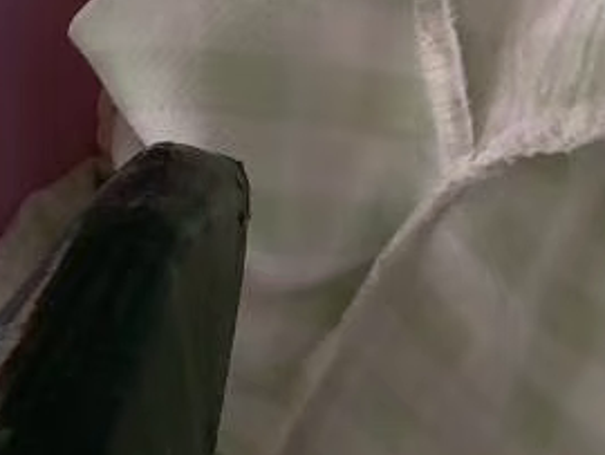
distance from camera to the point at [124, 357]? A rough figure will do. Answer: Depth: 7 centimeters.
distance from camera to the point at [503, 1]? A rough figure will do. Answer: Depth: 14 centimeters.
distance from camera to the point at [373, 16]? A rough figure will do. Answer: Depth: 15 centimeters.
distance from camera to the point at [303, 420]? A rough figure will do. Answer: Depth: 16 centimeters.
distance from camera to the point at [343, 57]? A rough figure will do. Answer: Depth: 15 centimeters.
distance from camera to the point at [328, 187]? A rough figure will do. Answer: Depth: 15 centimeters.
